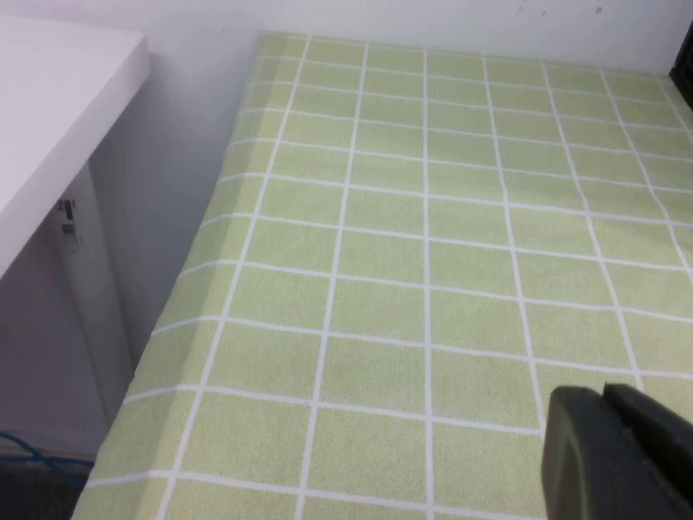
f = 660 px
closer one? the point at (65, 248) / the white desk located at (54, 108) The white desk located at (54, 108)
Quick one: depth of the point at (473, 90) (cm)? 48.2 centimetres
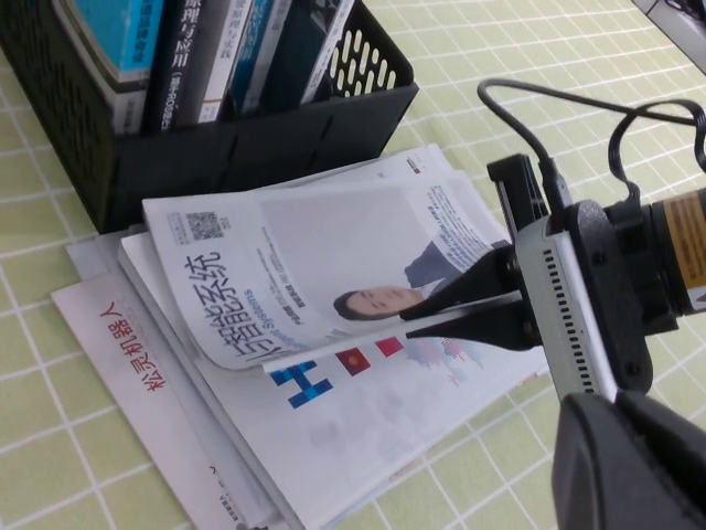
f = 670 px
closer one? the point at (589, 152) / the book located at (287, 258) The book located at (287, 258)
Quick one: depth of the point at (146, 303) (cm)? 41.9 centimetres
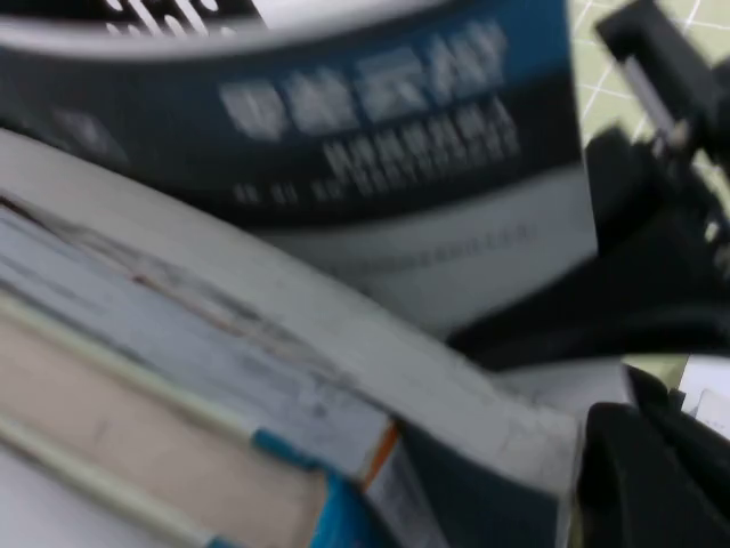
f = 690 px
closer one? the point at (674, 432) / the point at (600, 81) The point at (674, 432)
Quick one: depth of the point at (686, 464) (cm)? 9.4 centimetres
